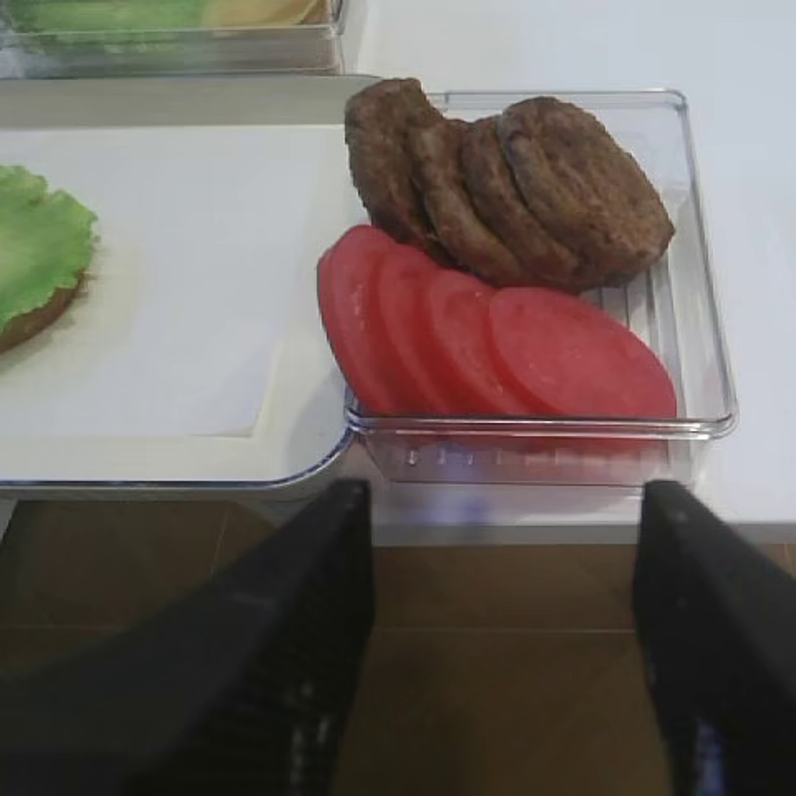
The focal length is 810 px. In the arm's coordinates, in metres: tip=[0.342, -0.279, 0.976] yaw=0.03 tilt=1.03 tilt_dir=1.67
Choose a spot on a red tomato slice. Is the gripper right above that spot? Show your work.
Red tomato slice: pixel (571, 360)
Where the gripper would land: (553, 766)
Error right in the picture ≈ 0.012 m
Error up in the picture ≈ 0.133 m
Picture right, in the arm's axes = (cos(yaw), sin(yaw)) = (cos(0.03), sin(0.03)) = (1.000, 0.030)
Picture up, in the arm's axes = (-sin(yaw), cos(yaw)) = (-0.030, 1.000)
Move = error right * picture right + error up * picture up = 0.012 * (1.000, 0.030) + 0.133 * (-0.030, 1.000) = (0.008, 0.133) m
New position = tip + move = (0.342, -0.279) + (0.008, 0.133) = (0.350, -0.146) m
Distance to move = sqrt(0.008^2 + 0.133^2) = 0.133 m
Lined up (within 0.02 m)? 0.133 >= 0.02, so no
